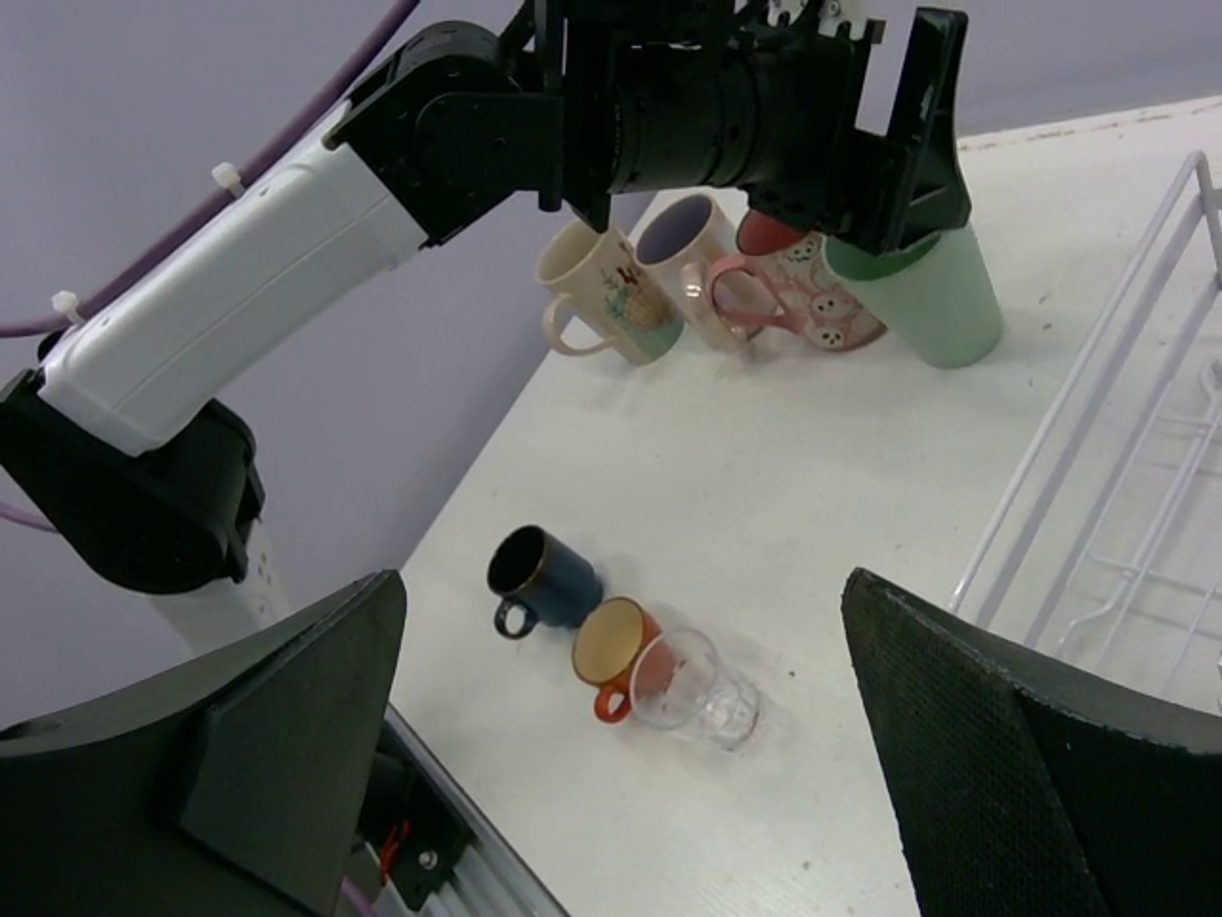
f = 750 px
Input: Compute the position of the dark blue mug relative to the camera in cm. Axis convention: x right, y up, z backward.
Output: -6.5, -8.2, -57.2
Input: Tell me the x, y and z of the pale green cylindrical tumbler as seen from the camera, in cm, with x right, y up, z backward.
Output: 19.0, 10.9, -46.8
